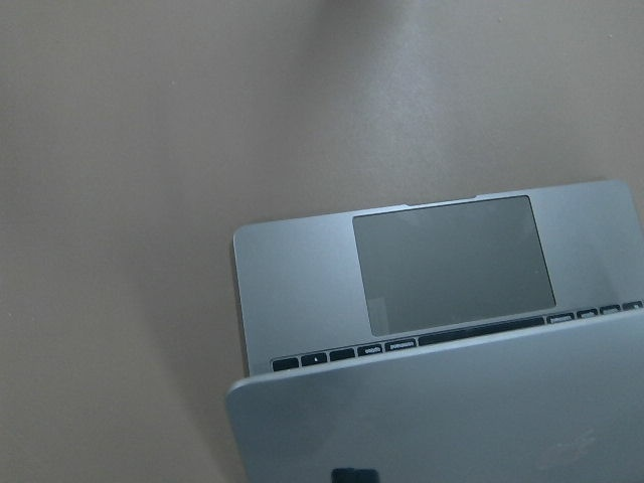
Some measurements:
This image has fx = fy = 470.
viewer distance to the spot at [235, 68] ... 356 mm.
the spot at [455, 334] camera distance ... 322 mm.
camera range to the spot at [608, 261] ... 347 mm.
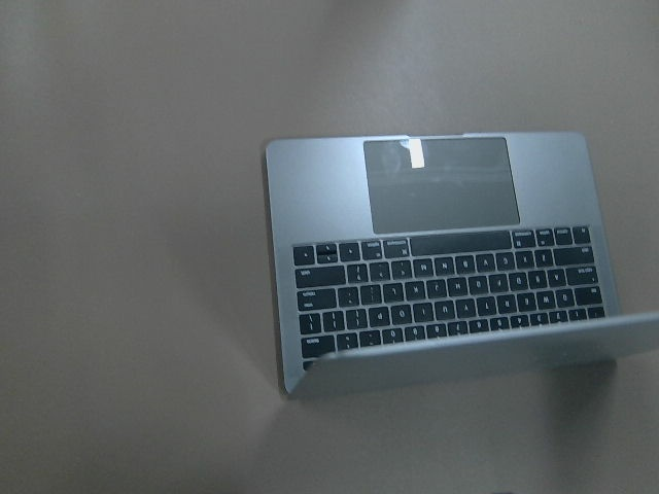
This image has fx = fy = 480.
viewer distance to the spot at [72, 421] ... 348 mm.
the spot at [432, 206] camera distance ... 416 mm.
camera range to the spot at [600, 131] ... 473 mm.
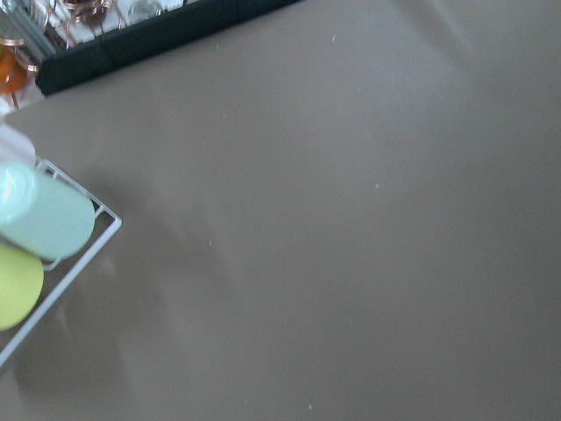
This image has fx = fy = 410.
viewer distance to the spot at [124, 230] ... 492 mm.
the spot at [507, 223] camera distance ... 479 mm.
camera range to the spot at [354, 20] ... 575 mm.
